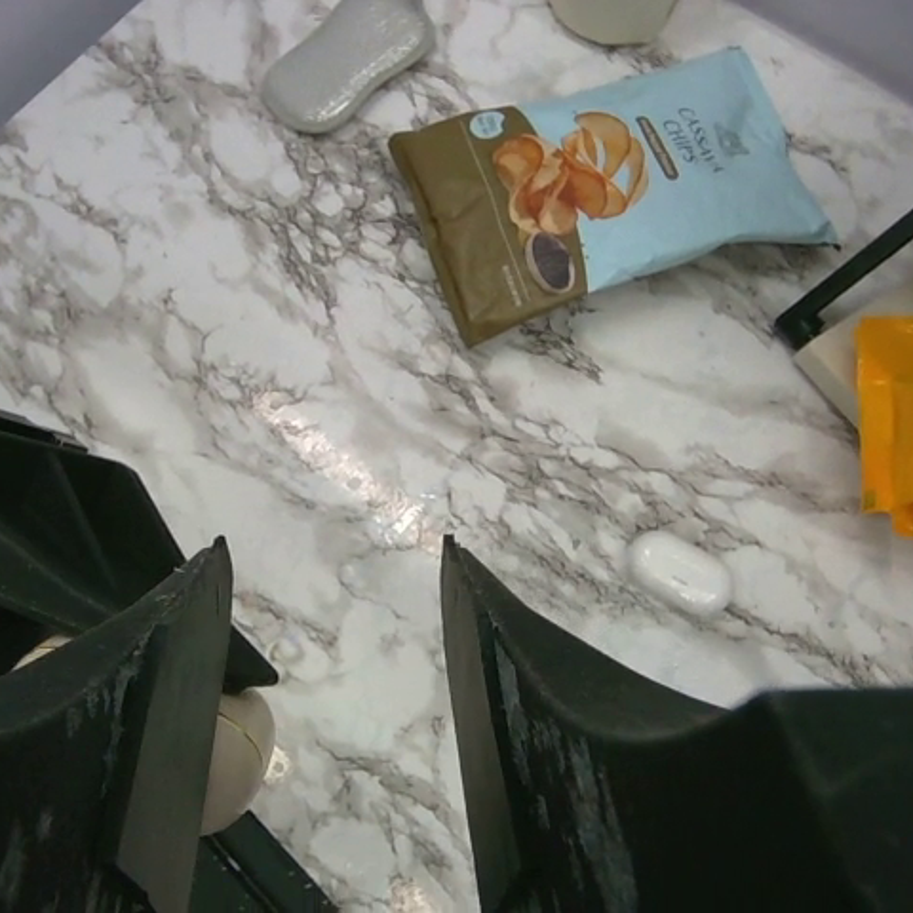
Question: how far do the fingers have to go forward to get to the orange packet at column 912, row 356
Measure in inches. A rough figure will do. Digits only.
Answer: 10

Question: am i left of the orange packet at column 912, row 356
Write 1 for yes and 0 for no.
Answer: 1

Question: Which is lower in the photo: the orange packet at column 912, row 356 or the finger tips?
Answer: the finger tips

